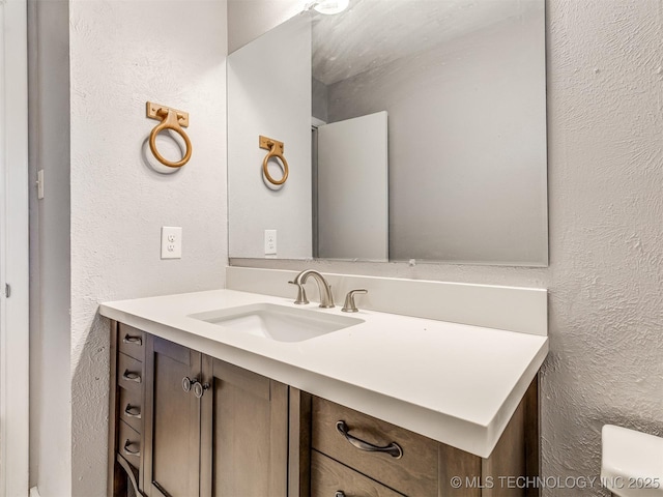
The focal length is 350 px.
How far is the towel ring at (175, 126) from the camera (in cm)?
129.2
